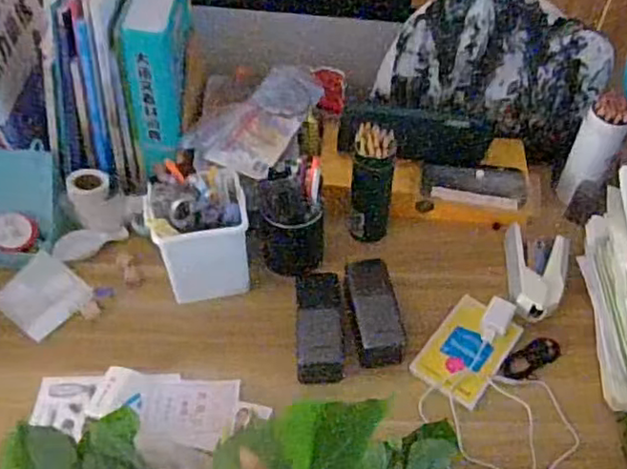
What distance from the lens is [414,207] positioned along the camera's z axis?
0.861 metres

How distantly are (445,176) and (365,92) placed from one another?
19.0 cm

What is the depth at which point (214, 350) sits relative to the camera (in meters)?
0.750

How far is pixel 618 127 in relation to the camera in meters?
0.800

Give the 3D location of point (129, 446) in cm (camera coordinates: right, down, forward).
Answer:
(-17.2, 20.3, 61.2)

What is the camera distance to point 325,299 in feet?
2.500

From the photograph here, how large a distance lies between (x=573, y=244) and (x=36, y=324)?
694 mm

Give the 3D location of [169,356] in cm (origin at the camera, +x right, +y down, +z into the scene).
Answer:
(-16.5, 14.4, 74.9)

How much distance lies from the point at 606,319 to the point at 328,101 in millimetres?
498

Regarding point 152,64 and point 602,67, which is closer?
point 152,64

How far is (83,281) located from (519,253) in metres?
0.565

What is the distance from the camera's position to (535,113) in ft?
3.018

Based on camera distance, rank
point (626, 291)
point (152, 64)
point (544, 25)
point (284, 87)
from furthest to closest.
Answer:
1. point (284, 87)
2. point (544, 25)
3. point (152, 64)
4. point (626, 291)

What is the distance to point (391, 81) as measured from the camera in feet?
3.031

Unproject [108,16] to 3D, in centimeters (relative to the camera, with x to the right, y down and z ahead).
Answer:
(-22.9, -24.7, 74.4)

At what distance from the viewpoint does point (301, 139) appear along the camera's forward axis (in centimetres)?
86.3

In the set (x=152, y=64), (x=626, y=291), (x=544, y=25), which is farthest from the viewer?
(x=544, y=25)

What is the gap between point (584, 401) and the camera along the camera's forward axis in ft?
2.364

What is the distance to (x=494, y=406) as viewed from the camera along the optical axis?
2.315 ft

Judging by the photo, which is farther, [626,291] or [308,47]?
[308,47]

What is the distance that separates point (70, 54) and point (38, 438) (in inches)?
16.57

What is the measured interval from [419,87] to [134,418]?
59.3 centimetres

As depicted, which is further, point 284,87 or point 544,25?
point 284,87
